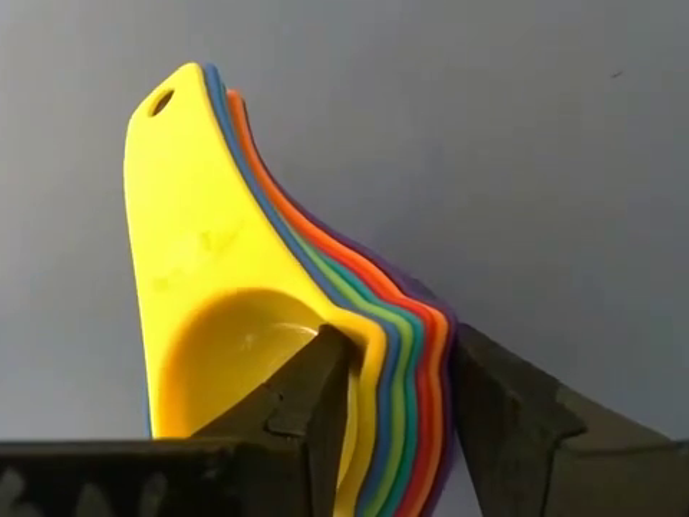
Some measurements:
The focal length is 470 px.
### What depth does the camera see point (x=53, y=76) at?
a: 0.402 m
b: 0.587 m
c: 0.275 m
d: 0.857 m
c: 0.275 m

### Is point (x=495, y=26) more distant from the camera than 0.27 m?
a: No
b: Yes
a: No

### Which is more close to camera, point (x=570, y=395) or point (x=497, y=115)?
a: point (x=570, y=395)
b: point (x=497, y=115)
a: point (x=570, y=395)

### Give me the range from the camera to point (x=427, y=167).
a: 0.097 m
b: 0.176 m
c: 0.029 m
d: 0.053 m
b: 0.176 m

